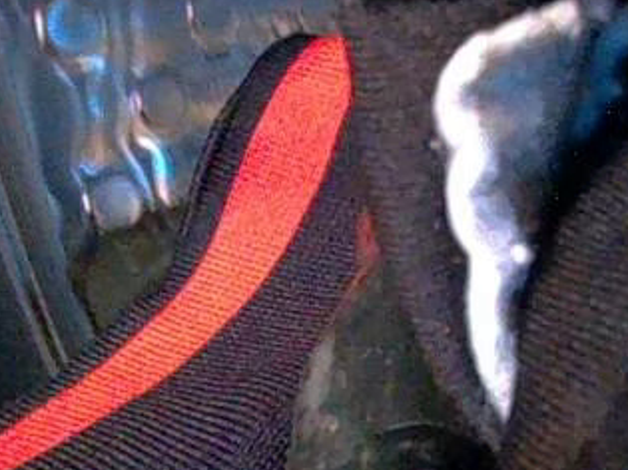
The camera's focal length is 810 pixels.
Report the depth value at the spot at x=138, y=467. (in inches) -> around 3.7 inches
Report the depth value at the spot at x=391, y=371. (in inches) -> around 2.4 inches
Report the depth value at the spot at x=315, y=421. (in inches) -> around 2.4 inches
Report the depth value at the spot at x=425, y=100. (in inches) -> around 2.4 inches
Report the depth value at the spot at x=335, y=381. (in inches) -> around 2.5 inches
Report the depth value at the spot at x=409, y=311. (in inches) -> around 2.4 inches
